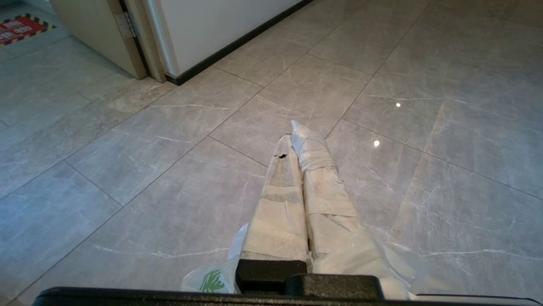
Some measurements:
**Question:** Find the distance between the spot at pixel (415,115) and the camera.
a. 2.19 m
b. 1.21 m
**Answer:** b

**Question:** Distance between the spot at pixel (160,100) and the spot at pixel (328,128) please
a. 1.39 m
b. 2.45 m
c. 0.79 m
**Answer:** c

**Question:** I'd like the distance from the camera to the spot at pixel (188,28).
a. 1.28 m
b. 0.68 m
**Answer:** a

**Question:** I'd like the distance from the camera to the spot at pixel (309,92).
a. 2.45 m
b. 4.54 m
c. 0.71 m
d. 1.32 m
**Answer:** d

**Question:** Taking depth into account, what's the distance between the spot at pixel (309,92) and the spot at pixel (487,125)?
a. 0.78 m
b. 0.20 m
c. 0.10 m
d. 0.39 m
**Answer:** a

**Question:** How do the spot at pixel (328,128) and the spot at pixel (526,240) compare, which is closer to the camera?
a. the spot at pixel (328,128)
b. the spot at pixel (526,240)
**Answer:** b

**Question:** How far does the spot at pixel (487,125) lie from the point of view of this shot?
a. 5.40 m
b. 2.51 m
c. 1.17 m
**Answer:** c

**Question:** Camera-to-spot at pixel (160,100) range?
a. 0.62 m
b. 2.66 m
c. 1.29 m
**Answer:** c

